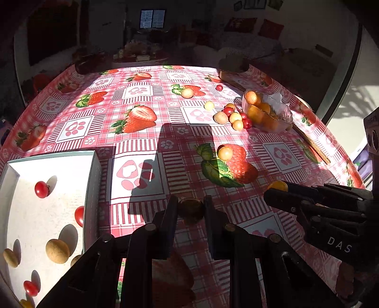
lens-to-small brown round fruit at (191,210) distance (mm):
107
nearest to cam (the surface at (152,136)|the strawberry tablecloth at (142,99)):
surface at (152,136)
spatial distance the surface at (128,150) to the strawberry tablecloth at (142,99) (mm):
150
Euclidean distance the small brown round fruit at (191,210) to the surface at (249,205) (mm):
91
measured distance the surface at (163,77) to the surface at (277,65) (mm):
1348
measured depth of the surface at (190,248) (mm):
124
